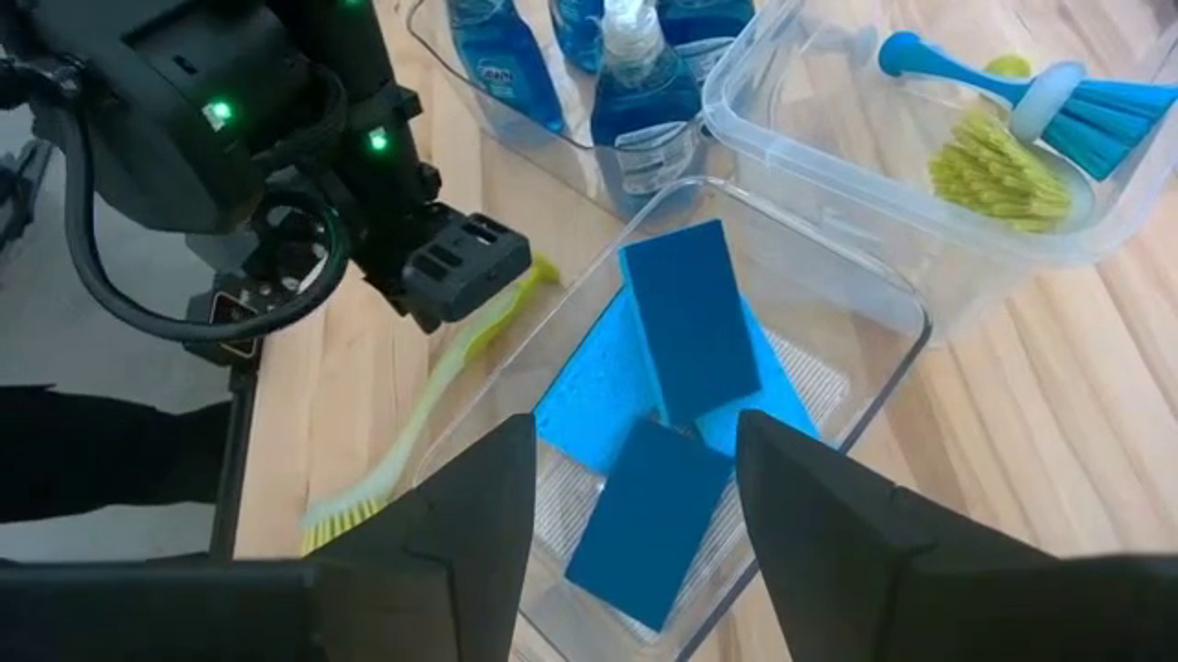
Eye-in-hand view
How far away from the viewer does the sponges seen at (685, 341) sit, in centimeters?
33.6 cm.
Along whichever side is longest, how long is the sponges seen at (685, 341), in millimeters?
104 mm.
